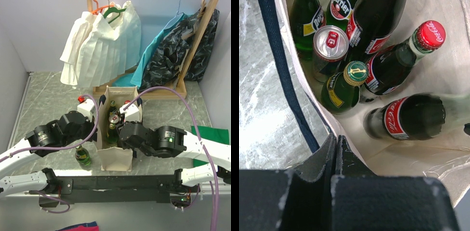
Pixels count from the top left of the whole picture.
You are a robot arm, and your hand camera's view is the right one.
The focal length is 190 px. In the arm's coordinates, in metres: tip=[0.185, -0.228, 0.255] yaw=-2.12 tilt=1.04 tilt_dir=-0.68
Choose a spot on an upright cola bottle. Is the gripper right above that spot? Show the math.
Upright cola bottle: at (395, 65)
Spot straight below the gripper: (317, 141)
Error right in the image ≈ 0.077 m
Error up in the image ≈ 0.092 m
Image right, in the arm's axes = (cos(yaw), sin(yaw)) = (cos(-2.12), sin(-2.12)) = (-0.522, -0.853)
Image up, in the arm's axes = (-sin(yaw), cos(yaw)) = (0.853, -0.522)
Move = error right · image right + error up · image up = 0.077 · (-0.522, -0.853) + 0.092 · (0.853, -0.522) = (0.038, -0.114) m
New position = tip + move = (0.185, -0.228) + (0.038, -0.114) = (0.223, -0.342) m
Length of the move = √(0.038² + (-0.114)²) = 0.120 m
Lined up (within 0.02 m)? 0.120 ≥ 0.02, so no
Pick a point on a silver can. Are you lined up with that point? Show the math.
Silver can: at (330, 43)
Spot straight below the gripper: (317, 141)
Error right in the image ≈ 0.003 m
Error up in the image ≈ 0.139 m
Image right, in the arm's axes = (cos(yaw), sin(yaw)) = (cos(-2.12), sin(-2.12)) = (-0.522, -0.853)
Image up, in the arm's axes = (-sin(yaw), cos(yaw)) = (0.853, -0.522)
Move = error right · image right + error up · image up = 0.003 · (-0.522, -0.853) + 0.139 · (0.853, -0.522) = (0.117, -0.075) m
New position = tip + move = (0.185, -0.228) + (0.117, -0.075) = (0.302, -0.303) m
Length of the move = √(0.117² + (-0.075)²) = 0.139 m
Lined up (within 0.02 m)? 0.139 ≥ 0.02, so no
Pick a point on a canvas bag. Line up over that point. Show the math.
Canvas bag: at (452, 53)
Spot straight below the gripper: (317, 141)
Error right in the image ≈ 0.135 m
Error up in the image ≈ 0.100 m
Image right, in the arm's axes = (cos(yaw), sin(yaw)) = (cos(-2.12), sin(-2.12)) = (-0.522, -0.853)
Image up, in the arm's axes = (-sin(yaw), cos(yaw)) = (0.853, -0.522)
Move = error right · image right + error up · image up = 0.135 · (-0.522, -0.853) + 0.100 · (0.853, -0.522) = (0.015, -0.167) m
New position = tip + move = (0.185, -0.228) + (0.015, -0.167) = (0.200, -0.395) m
Length of the move = √(0.015² + (-0.167)²) = 0.168 m
Lined up already (within 0.02 m)? 0.168 ≥ 0.02, so no
